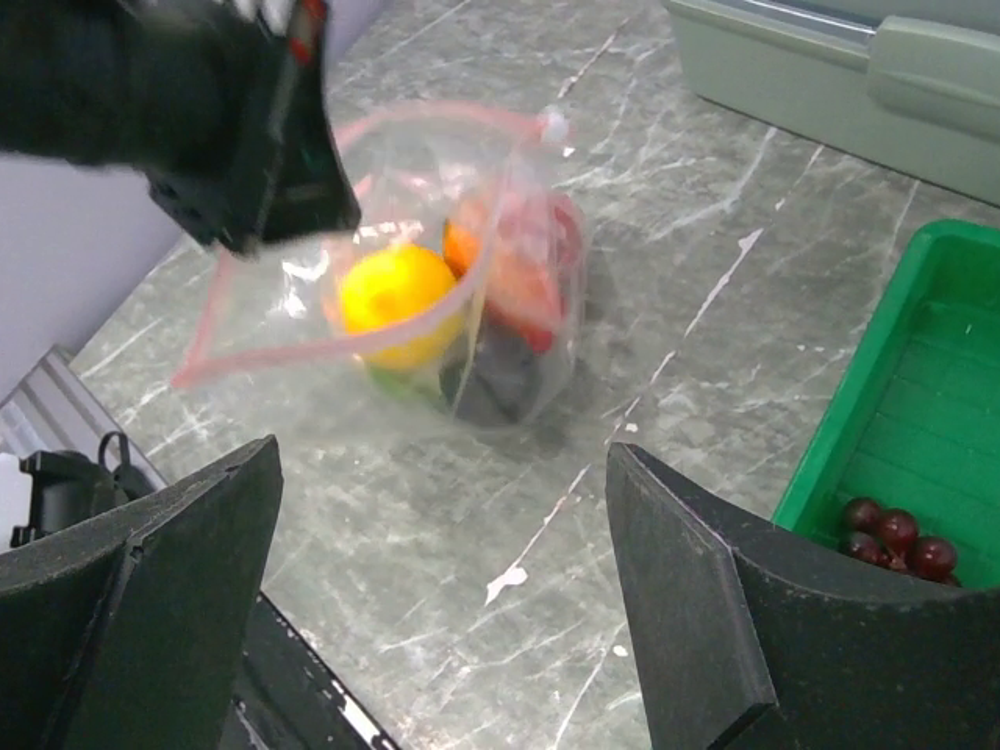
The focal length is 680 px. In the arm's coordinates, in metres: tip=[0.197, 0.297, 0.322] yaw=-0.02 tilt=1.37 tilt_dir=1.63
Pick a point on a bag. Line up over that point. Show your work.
Bag: pixel (405, 321)
Going straight down, the gripper lands at: (647, 630)
Error right in the image ≈ -0.094 m
Error up in the image ≈ 0.149 m
Image right, in the arm's axes = (cos(yaw), sin(yaw)) = (cos(-0.02), sin(-0.02)) = (1.000, -0.020)
Image up, in the arm's axes = (-sin(yaw), cos(yaw)) = (0.020, 1.000)
Move = error right × image right + error up × image up = -0.094 × (1.000, -0.020) + 0.149 × (0.020, 1.000) = (-0.091, 0.151) m
Goal = tip + move = (0.197, 0.297) + (-0.091, 0.151) = (0.106, 0.448) m
Distance to move = √((-0.091)² + 0.151²) = 0.176 m
Lined up to begin with (within 0.02 m)? 0.176 ≥ 0.02, so no
